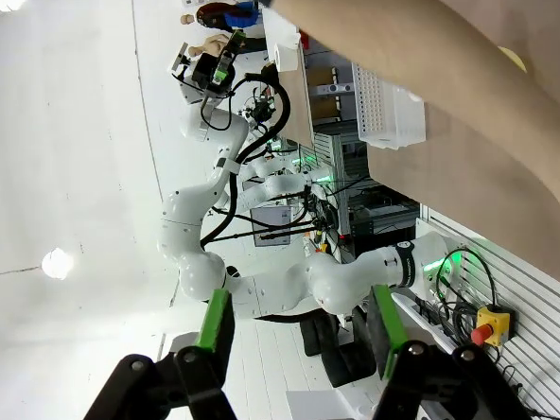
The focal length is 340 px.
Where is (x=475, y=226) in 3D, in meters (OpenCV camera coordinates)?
(0.348, 0.029, 0.544)

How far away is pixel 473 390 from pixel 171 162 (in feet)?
15.53

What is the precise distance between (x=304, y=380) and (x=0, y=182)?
16.217 feet

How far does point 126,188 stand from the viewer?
14.557 ft

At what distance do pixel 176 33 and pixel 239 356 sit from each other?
13.304ft

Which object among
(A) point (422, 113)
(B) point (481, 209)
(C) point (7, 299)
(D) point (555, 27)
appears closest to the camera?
(D) point (555, 27)

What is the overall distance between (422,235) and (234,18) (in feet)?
12.13

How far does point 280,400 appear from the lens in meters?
2.41

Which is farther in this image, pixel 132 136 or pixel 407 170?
pixel 132 136

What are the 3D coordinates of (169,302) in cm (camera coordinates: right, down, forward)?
(-141.9, 118.1, 414.9)

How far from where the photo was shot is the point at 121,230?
4.54m

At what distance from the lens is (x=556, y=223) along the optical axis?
0.35 m

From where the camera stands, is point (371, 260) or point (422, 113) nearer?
point (422, 113)

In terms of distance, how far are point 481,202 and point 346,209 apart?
4.601 feet

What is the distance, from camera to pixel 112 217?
447.2cm

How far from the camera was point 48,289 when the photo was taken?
4.43 m

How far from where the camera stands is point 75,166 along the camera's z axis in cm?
419.7

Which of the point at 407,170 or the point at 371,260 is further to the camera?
the point at 371,260

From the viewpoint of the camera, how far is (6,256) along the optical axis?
162.95 inches

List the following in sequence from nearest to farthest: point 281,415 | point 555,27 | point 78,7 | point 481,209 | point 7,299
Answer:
point 555,27 < point 481,209 < point 281,415 < point 78,7 < point 7,299

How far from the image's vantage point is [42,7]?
3510 mm

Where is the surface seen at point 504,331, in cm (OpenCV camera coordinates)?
(48.7, 26.5, 60.0)

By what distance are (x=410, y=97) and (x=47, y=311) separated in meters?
5.02
